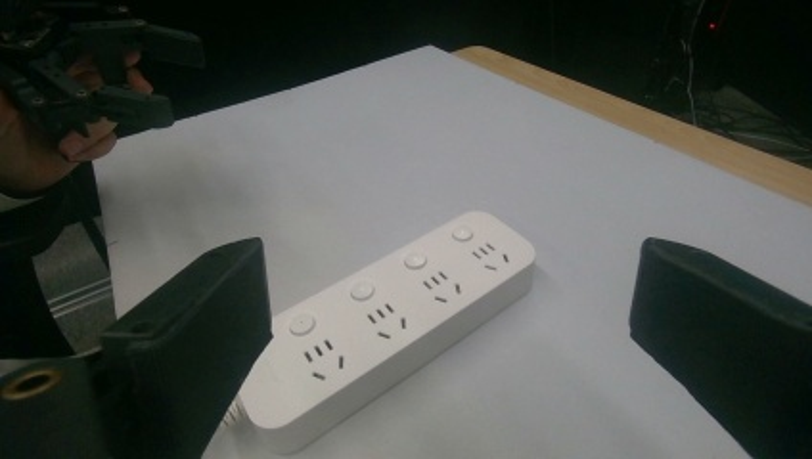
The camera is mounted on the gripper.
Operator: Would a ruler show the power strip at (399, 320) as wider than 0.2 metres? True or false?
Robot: false
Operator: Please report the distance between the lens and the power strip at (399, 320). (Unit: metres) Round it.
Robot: roughly 0.25 metres
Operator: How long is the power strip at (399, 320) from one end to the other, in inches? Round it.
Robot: roughly 8 inches
